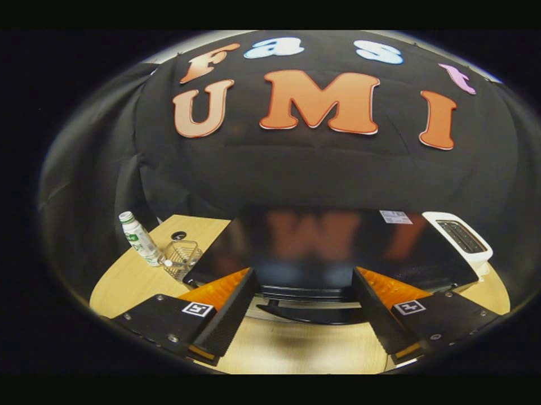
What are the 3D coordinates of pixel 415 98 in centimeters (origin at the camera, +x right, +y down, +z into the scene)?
(44.0, -40.8, 36.3)

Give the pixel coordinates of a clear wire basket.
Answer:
[182, 259]

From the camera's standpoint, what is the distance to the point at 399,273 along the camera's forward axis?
0.158m

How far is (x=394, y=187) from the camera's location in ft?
1.676

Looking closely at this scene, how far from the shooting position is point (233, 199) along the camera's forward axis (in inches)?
27.46

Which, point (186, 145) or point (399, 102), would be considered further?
point (186, 145)

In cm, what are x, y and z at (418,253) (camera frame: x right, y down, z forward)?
(19.9, 8.1, 18.2)

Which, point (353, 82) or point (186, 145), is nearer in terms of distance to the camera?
point (353, 82)

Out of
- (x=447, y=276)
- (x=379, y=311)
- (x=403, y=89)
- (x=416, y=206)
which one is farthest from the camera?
(x=416, y=206)

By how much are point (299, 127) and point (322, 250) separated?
0.454 m

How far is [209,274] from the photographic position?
18.7 cm

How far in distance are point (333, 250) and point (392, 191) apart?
0.456 meters

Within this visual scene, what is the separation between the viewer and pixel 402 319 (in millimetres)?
52

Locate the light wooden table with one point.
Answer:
(131,281)

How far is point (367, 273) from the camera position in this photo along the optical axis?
0.127 meters

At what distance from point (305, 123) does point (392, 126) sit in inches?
10.87

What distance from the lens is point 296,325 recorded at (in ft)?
0.877

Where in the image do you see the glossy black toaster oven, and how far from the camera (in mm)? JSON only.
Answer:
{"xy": [328, 247], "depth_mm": 225}

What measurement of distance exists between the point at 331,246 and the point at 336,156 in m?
0.402

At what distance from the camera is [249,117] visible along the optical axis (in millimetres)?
551
